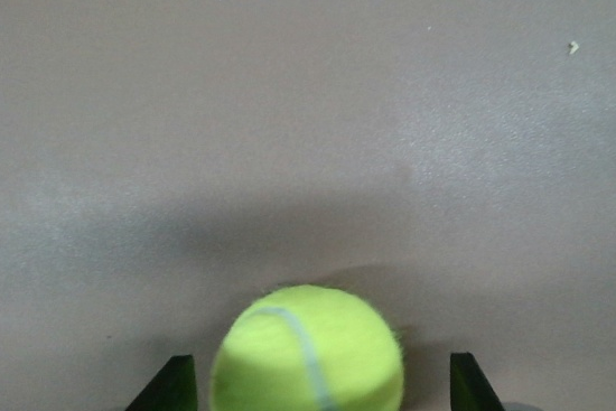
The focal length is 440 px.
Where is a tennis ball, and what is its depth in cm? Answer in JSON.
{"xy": [308, 380], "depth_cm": 14.5}
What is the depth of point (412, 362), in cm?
19.0
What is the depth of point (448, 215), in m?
0.187
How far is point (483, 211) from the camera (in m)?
0.186
